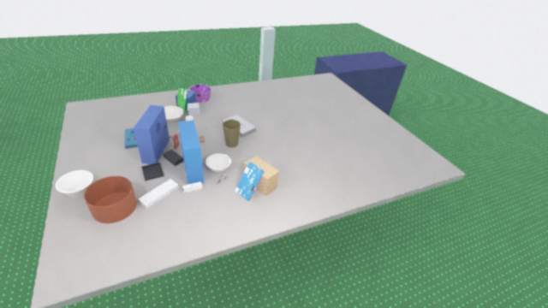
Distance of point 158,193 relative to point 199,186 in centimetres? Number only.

14

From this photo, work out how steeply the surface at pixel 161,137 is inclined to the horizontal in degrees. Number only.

89

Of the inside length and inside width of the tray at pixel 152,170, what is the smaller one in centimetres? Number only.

6

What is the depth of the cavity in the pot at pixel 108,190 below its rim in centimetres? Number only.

7

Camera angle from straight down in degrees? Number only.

52

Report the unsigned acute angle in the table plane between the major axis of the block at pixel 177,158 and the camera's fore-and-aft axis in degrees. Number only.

53

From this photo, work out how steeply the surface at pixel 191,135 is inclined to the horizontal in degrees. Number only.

0

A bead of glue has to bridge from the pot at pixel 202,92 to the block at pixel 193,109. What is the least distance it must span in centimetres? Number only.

7

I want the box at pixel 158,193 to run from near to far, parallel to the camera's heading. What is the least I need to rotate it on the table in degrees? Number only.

33

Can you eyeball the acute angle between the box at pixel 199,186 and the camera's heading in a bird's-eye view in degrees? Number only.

64

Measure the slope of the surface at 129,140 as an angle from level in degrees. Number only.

1

